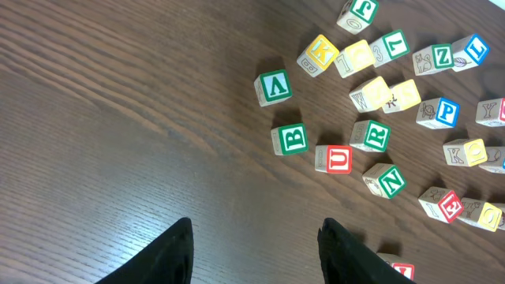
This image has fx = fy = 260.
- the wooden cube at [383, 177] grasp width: 4.1 cm
